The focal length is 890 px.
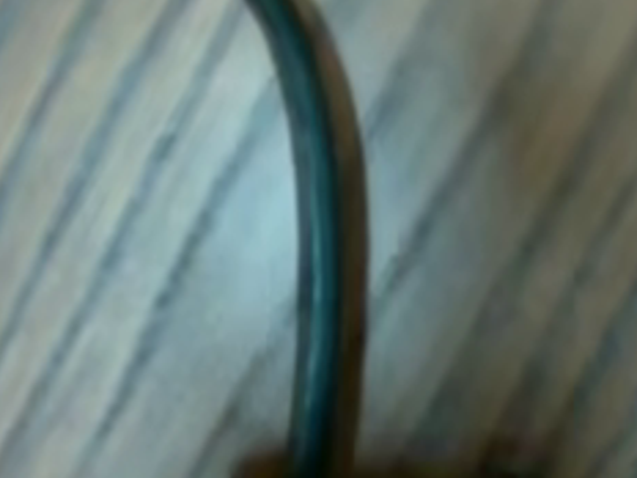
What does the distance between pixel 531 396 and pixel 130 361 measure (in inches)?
1.81

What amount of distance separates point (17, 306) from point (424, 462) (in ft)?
0.167

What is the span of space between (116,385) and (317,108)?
0.040 metres

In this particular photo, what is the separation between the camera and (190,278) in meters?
0.103

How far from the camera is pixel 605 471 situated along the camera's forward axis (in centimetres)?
9.4

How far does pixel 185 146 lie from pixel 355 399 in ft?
0.113

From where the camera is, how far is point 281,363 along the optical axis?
0.333 ft

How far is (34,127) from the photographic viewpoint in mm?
106

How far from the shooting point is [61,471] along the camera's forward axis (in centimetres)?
10.9

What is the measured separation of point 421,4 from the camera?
9.5 cm

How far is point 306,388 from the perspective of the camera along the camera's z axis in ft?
0.329

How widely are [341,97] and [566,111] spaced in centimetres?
2.4

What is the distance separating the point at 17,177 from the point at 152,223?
0.69 inches

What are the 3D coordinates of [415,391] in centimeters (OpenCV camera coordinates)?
(1.1, 1.7, 9.8)

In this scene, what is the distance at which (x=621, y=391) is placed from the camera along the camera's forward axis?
9.3 cm

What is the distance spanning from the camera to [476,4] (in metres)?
0.094

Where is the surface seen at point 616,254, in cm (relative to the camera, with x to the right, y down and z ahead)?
(3.2, 0.2, 9.2)

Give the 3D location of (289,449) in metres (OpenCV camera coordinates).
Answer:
(-0.003, 0.024, 0.102)
